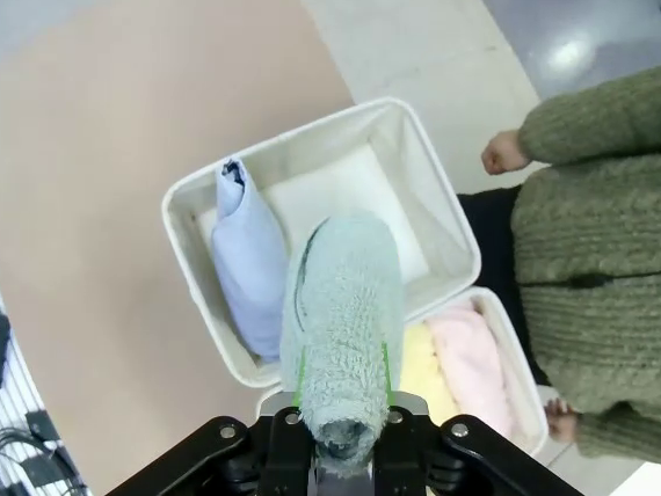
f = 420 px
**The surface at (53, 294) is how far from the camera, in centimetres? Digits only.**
50.1

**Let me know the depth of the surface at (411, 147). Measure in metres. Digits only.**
0.454

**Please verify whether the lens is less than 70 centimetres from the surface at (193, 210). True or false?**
True.

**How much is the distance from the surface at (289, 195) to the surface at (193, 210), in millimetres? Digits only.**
126

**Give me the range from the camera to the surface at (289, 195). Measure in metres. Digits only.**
0.542

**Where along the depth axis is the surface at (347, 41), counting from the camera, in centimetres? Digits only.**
148.3

